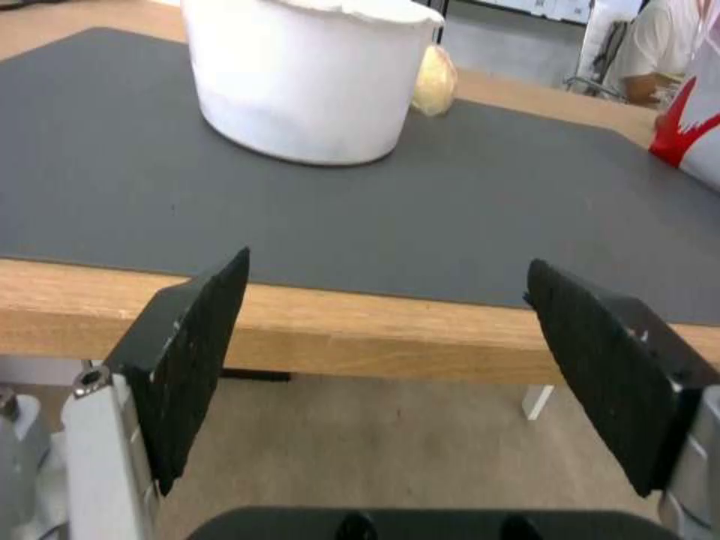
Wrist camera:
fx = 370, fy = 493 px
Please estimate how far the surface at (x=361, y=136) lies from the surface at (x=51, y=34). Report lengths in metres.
0.393m
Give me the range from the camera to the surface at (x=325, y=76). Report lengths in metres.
0.261m
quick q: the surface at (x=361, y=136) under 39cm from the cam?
yes
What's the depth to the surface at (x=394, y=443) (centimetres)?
108.0cm
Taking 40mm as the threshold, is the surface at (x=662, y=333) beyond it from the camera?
yes
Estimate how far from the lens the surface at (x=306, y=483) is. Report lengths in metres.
0.954m
